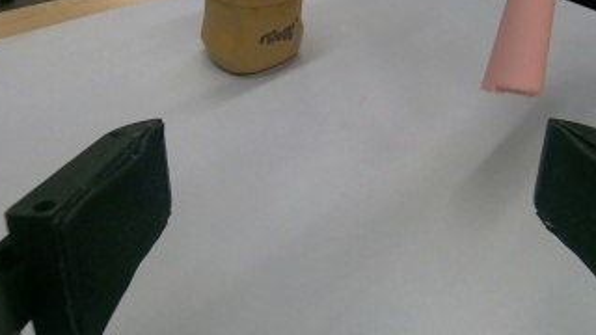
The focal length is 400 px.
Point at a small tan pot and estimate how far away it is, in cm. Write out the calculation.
Location: (254, 26)
Endpoints: (206, 10), (301, 13)
Size in the image = √((301 − 206)² + (13 − 10)²) = 95 px
Physical size ≈ 7.4 cm
Distance = focal length × physical size / size in the image = 400 × 7.4 / 95 = 31.2 cm
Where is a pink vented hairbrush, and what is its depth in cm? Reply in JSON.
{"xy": [520, 53], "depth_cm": 20.4}
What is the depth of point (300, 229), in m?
0.223
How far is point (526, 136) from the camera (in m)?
0.299
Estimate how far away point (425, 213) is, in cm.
23.8
